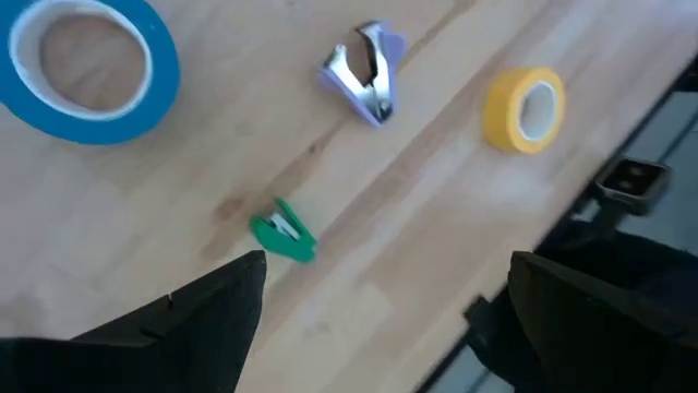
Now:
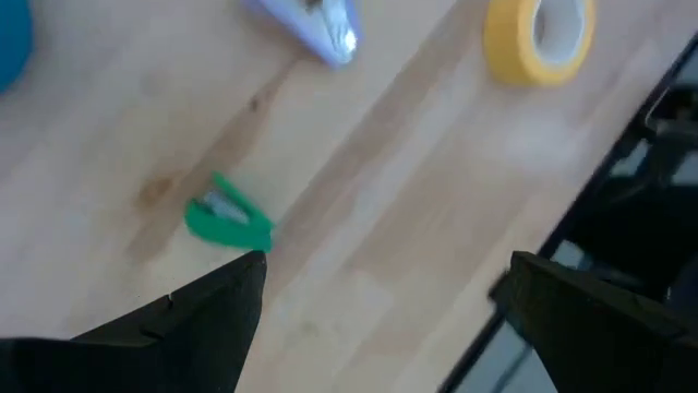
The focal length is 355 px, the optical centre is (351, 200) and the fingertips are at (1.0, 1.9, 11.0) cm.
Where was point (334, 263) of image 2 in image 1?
[350, 276]
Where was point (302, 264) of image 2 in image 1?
[327, 275]
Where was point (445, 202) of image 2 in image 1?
[440, 235]
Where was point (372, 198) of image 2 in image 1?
[386, 227]
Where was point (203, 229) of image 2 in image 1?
[265, 240]
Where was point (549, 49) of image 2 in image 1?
[529, 127]
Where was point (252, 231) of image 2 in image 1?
[300, 245]
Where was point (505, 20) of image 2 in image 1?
[500, 102]
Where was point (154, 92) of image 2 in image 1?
[244, 136]
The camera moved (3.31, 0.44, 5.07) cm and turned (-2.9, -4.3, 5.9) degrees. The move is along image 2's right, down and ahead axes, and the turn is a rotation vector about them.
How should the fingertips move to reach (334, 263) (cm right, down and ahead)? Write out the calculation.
In image 1: (350, 276)
Lens distortion: small
Without the rotation = (350, 276) rotated by (2.9, 4.3, -5.9) degrees = (383, 256)
Disparity in x = 383 − 334 = 49 px
Pixels from centre = 383 − 351 = 32 px
Depth = (focal length × move right − pixels from centre × move ahead) ÷ disparity = (355 × 3.31 − 32 × 5.07) ÷ 49 = (1175.05 − 162.24) ÷ 49 = 1012.81 ÷ 49 = 20.7 cm
Right of the camera = (x − centre x) × depth ÷ focal length = (334 − 351) × 20.7 ÷ 355 = -1.0 cm
Down from the camera = (y − centre y) × depth ÷ focal length = (263 − 200) × 20.7 ÷ 355 = 3.7 cm
Offset = (right, down, depth) − fingertips = (-1.0, 3.7, 20.7) − (1.0, 1.9, 11.0) = (-2.0, 1.8, 9.7) cm
Between the fingers? no
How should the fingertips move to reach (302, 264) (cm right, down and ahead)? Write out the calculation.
In image 1: (327, 275)
Lens distortion: small
Without the rotation = (327, 275) rotated by (2.9, 4.3, -5.9) degrees = (361, 257)
Disparity in x = 361 − 302 = 59 px
Pixels from centre = 361 − 351 = 10 px
Depth = (focal length × move right − pixels from centre × move ahead) ÷ disparity = (355 × 3.31 − 10 × 5.07) ÷ 59 = (1175.05 − 50.7) ÷ 59 = 1124.35 ÷ 59 = 19.1 cm
Right of the camera = (x − centre x) × depth ÷ focal length = (302 − 351) × 19.1 ÷ 355 = -2.6 cm
Down from the camera = (y − centre y) × depth ÷ focal length = (264 − 200) × 19.1 ÷ 355 = 3.4 cm
Offset = (right, down, depth) − fingertips = (-2.6, 3.4, 19.1) − (1.0, 1.9, 11.0) = (-3.6, 1.5, 8.1) cm
Between the fingers? no
